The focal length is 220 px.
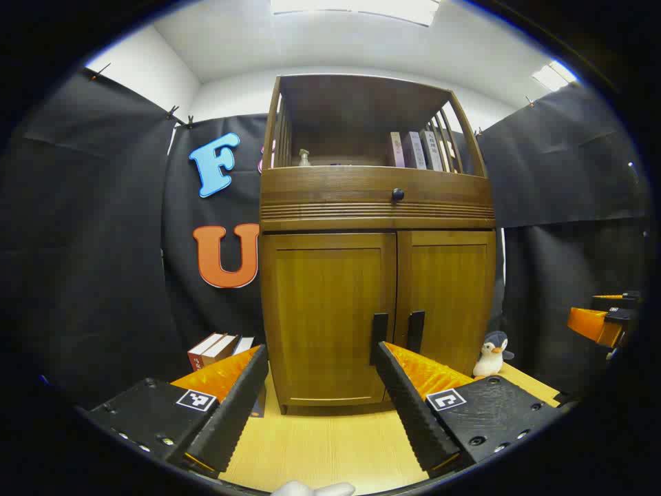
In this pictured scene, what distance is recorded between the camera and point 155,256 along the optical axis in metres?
0.723

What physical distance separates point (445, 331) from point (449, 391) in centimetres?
44.2

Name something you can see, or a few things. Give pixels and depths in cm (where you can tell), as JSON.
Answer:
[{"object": "shoe cabinet", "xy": [375, 234], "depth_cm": 42.0}, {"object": "small dark knob", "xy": [397, 195], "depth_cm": 41.7}, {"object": "pale wooden tabletop", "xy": [316, 448]}, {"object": "penguin toy", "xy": [492, 353], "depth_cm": 49.1}]

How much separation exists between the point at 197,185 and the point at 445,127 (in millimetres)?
1039

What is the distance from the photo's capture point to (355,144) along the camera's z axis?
75.8 centimetres

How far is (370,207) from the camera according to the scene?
423mm

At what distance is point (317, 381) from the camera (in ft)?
1.374

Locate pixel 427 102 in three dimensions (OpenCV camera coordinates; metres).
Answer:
(0.334, -0.565, 0.539)

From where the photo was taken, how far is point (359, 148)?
759mm

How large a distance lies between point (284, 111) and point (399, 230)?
55.2 cm

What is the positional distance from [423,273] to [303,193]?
30.4 cm

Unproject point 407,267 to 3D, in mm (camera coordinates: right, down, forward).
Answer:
(155, 45, 423)

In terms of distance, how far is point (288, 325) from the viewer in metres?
0.414

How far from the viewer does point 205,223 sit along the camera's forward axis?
83.9 cm

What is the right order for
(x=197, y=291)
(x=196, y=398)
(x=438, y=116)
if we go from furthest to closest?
(x=197, y=291)
(x=438, y=116)
(x=196, y=398)

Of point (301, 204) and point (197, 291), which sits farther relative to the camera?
point (197, 291)

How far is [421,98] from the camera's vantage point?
1.719 ft

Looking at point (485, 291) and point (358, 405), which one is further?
point (358, 405)
